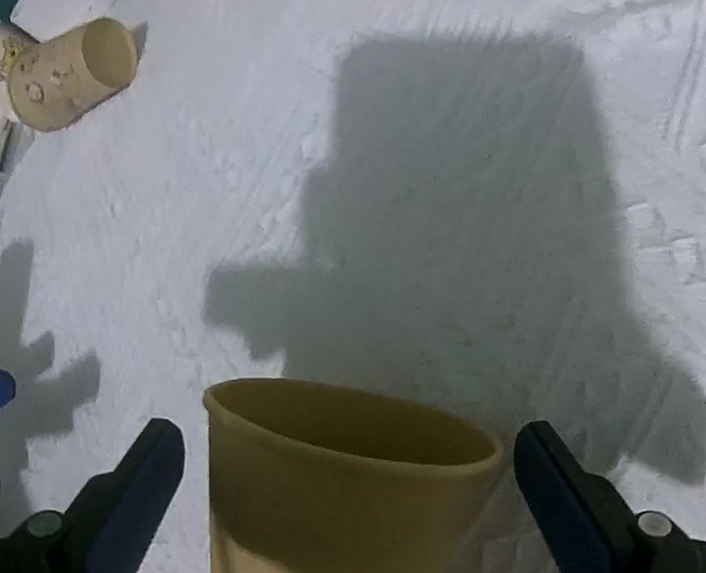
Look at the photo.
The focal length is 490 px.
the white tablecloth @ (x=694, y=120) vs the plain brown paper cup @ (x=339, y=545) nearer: the plain brown paper cup
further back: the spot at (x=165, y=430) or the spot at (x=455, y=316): the spot at (x=455, y=316)
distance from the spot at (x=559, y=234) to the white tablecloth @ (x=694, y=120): 6.1 cm
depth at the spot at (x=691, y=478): 9.8 cm
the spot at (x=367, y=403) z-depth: 13.4 cm
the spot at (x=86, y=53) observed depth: 25.3 cm
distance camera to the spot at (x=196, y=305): 20.1 cm
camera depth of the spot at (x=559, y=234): 13.4 cm
